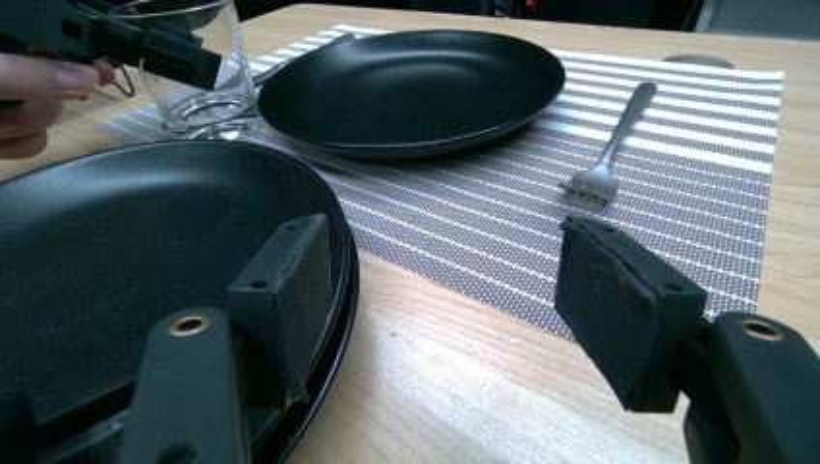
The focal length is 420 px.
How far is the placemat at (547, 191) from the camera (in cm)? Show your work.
True size ≈ 22.4 cm
Edges: (333, 170), (764, 214)
Size in the image = √((764 − 333)² + (214 − 170)²) = 433 px
Distance = focal length × true size ÷ size in the image = 420 × 22.4 ÷ 433 = 21.7 cm
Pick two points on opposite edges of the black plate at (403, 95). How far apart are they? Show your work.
True size ≈ 19.5 cm
Edges: (260, 109), (563, 81)
Size in the image = √((563 − 260)² + (109 − 81)²) = 304 px
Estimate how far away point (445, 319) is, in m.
0.166
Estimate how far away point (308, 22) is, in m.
0.546
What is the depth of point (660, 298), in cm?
6.8
